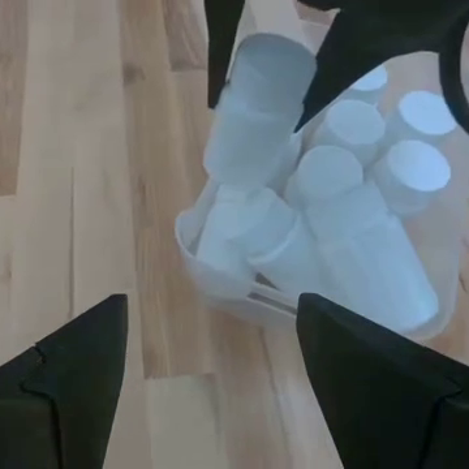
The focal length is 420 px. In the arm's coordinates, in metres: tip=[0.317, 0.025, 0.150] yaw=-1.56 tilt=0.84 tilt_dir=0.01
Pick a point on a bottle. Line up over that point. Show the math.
Bottle: at (274, 65)
Spot straight below the gripper: (193, 394)
Offset right in the image ≈ 0.034 m
Offset up in the image ≈ 0.119 m
Image right, in the arm's axes = (cos(yaw), sin(yaw)) = (cos(-1.56), sin(-1.56)) = (0.011, -1.000)
Image up, in the arm's axes = (-sin(yaw), cos(yaw)) = (1.000, 0.011)
Move = offset right × image right + offset up × image up = 0.034 × (0.011, -1.000) + 0.119 × (1.000, 0.011) = (0.119, -0.033) m
New position = tip + move = (0.317, 0.025) + (0.119, -0.033) = (0.436, -0.008) m
Distance to move = √(0.119² + (-0.033)²) = 0.123 m
Lined up to begin with (within 0.02 m)? 0.123 ≥ 0.02, so no
